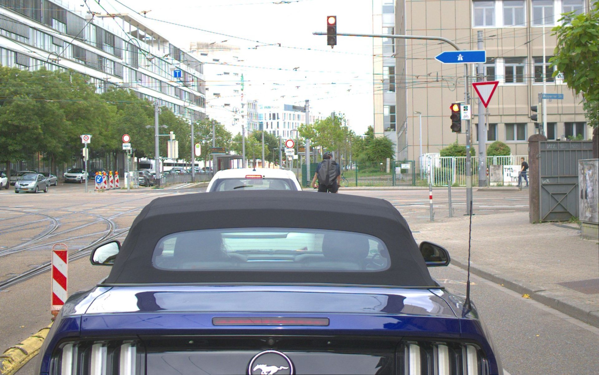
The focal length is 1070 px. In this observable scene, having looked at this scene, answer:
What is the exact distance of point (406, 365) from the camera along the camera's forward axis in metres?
3.68

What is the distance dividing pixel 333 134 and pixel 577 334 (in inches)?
2632

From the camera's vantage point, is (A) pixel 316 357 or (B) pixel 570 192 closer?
(A) pixel 316 357

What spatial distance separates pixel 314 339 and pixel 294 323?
0.17 m

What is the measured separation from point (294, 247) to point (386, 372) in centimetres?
98

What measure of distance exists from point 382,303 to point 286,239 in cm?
58

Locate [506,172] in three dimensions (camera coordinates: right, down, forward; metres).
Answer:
(13.44, -0.75, 68.83)

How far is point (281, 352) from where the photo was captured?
361 cm

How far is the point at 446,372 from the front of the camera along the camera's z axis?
3729 millimetres

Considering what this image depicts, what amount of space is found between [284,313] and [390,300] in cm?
44

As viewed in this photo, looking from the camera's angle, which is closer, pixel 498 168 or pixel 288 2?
pixel 288 2

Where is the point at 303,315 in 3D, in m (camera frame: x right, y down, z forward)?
(0.02, 0.46, 3.80)

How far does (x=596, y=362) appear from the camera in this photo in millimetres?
8587

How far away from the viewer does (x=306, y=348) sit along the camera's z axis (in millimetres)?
3580

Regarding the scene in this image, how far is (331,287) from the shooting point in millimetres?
4183

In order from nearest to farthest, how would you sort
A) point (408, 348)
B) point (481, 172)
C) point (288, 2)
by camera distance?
point (408, 348) → point (288, 2) → point (481, 172)

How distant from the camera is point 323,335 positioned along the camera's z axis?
358 cm

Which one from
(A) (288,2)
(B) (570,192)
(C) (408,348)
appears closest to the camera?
(C) (408,348)

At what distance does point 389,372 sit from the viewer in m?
3.64

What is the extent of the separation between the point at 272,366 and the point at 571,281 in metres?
10.5

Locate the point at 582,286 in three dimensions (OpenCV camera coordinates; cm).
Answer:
(343, 123, 1289)

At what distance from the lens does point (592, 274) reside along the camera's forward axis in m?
14.0

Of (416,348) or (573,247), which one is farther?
(573,247)
